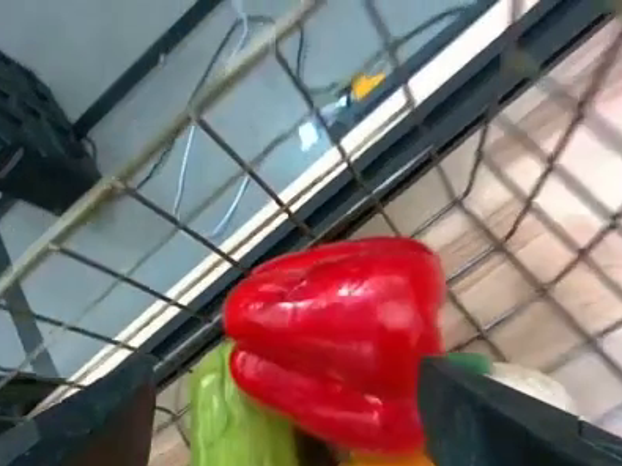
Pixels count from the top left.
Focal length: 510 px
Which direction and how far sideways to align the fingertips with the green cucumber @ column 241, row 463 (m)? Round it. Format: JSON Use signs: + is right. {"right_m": -0.01}
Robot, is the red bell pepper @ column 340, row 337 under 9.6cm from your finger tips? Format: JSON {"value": true}
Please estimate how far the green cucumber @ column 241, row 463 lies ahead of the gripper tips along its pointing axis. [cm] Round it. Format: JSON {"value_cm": 6}
